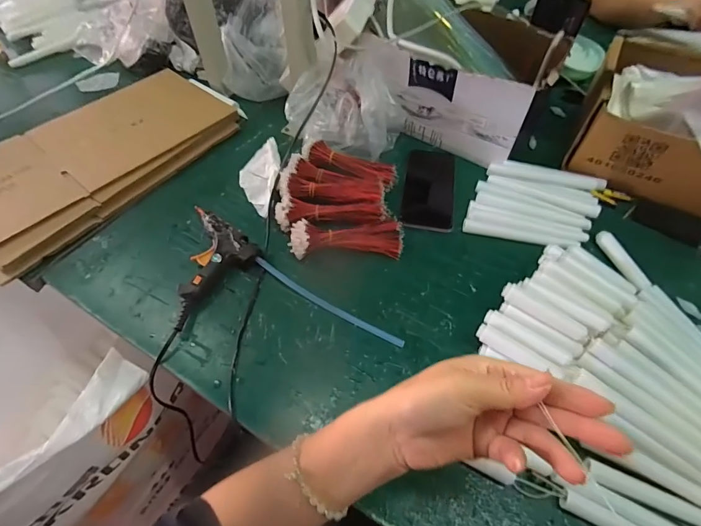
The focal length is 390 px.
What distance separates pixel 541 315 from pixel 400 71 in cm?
39.5

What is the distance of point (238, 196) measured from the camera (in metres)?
0.566

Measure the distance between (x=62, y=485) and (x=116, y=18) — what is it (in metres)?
0.733

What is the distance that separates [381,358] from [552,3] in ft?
1.849

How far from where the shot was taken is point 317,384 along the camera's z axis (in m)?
0.410

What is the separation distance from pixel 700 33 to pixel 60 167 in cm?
112.8

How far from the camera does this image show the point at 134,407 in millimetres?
550

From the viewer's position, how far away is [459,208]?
0.545m

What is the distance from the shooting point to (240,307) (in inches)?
18.12

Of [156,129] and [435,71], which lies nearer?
[435,71]

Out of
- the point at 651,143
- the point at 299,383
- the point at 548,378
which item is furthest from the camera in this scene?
the point at 651,143

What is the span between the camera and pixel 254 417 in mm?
391

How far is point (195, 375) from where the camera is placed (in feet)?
1.361

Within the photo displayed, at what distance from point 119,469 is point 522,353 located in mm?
602

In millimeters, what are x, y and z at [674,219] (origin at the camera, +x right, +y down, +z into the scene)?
(455, -61, 544)

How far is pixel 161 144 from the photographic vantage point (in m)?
0.623

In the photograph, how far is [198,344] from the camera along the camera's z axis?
1.431 ft

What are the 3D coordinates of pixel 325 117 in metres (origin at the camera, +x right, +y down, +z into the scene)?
(-0.037, -0.217, 0.577)

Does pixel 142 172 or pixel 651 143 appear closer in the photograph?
pixel 651 143

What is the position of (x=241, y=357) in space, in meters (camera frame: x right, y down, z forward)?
(-0.119, 0.103, 0.422)

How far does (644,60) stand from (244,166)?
63.5 centimetres

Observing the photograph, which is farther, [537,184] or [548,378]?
[537,184]

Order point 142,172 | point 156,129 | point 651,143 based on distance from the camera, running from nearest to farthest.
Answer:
point 651,143, point 142,172, point 156,129
